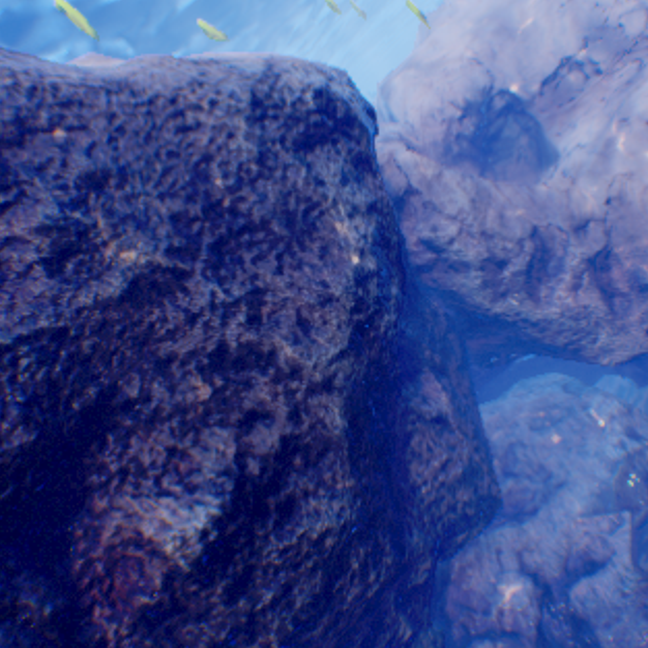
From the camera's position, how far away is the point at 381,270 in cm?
541

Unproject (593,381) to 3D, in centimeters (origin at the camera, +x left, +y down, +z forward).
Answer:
(-484, 103, 1156)

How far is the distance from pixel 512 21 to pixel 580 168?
300cm

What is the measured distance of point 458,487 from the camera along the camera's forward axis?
254 inches

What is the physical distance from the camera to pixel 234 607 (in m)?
4.08

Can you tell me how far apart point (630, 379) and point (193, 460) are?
26.5 ft

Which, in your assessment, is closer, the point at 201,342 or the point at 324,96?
the point at 201,342

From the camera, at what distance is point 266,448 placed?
4.28 metres

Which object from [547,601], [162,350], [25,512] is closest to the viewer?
[25,512]

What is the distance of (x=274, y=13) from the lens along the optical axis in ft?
88.7

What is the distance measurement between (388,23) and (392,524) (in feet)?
177

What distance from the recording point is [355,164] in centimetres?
549

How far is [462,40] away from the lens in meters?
9.84

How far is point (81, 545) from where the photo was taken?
394cm

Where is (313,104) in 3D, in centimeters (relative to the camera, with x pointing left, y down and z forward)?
(7, -175, 522)

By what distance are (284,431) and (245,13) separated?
23.5 m

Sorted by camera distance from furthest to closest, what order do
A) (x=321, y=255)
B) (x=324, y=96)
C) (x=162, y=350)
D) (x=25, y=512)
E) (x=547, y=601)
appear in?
1. (x=547, y=601)
2. (x=324, y=96)
3. (x=321, y=255)
4. (x=162, y=350)
5. (x=25, y=512)

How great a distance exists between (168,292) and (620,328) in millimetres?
5617

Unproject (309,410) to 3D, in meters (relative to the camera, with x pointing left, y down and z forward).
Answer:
(0.08, 0.59, 4.56)

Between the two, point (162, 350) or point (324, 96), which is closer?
point (162, 350)

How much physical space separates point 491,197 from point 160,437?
16.4 ft

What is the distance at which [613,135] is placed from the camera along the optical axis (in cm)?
775

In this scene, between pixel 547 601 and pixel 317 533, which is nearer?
pixel 317 533
